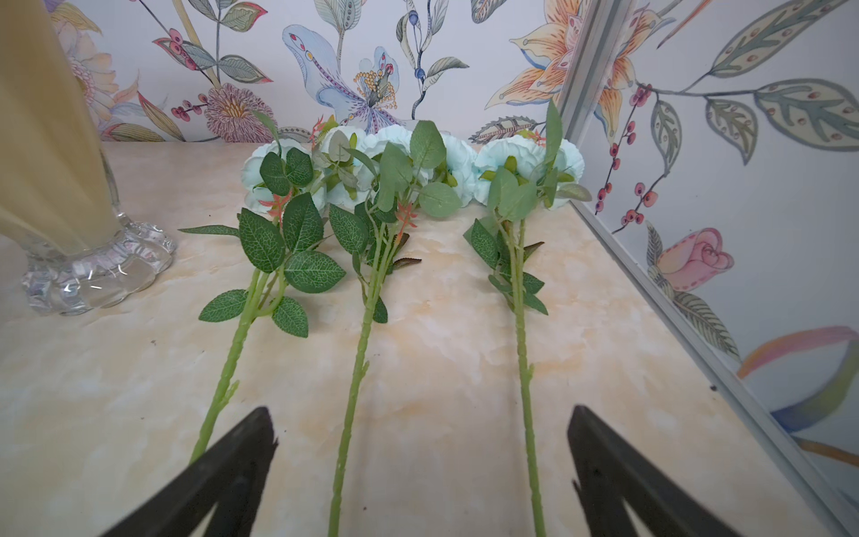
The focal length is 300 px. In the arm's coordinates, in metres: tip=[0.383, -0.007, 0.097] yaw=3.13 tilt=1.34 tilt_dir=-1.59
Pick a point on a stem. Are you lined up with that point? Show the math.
Stem: pixel (248, 314)
Spot straight below the gripper: (412, 508)
Error right in the picture ≈ -0.104 m
Error up in the picture ≈ 0.078 m
Picture right, in the arm's axes = (cos(yaw), sin(yaw)) = (cos(3.13), sin(3.13)) = (-1.000, 0.012)
Picture up, in the arm's axes = (-sin(yaw), cos(yaw)) = (-0.012, -1.000)
Move = error right × picture right + error up × picture up = -0.104 × (-1.000, 0.012) + 0.078 × (-0.012, -1.000) = (0.103, -0.079) m
New position = tip + move = (0.383, -0.007) + (0.103, -0.079) = (0.486, -0.086) m
Length of the move = √(0.103² + (-0.079)²) = 0.130 m
Lined up (within 0.02 m)? 0.130 ≥ 0.02, so no
